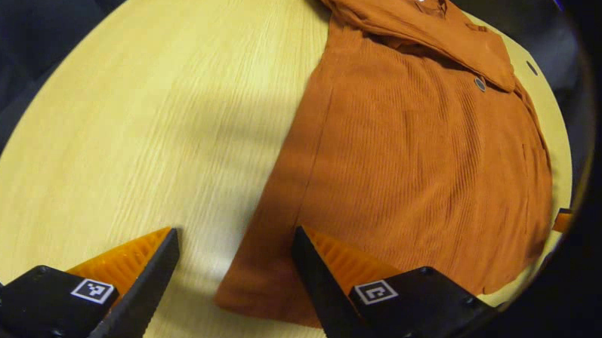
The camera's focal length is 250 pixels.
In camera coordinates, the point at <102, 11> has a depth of 7.9 in.
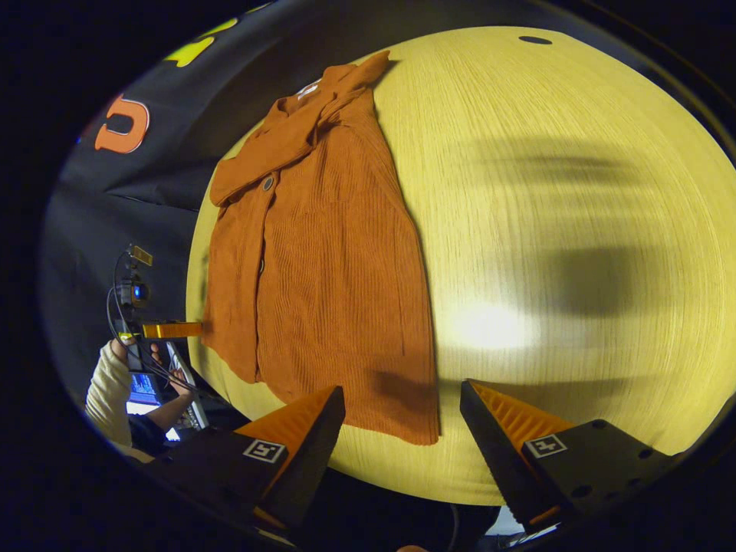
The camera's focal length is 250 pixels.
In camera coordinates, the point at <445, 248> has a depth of 6.3 in.
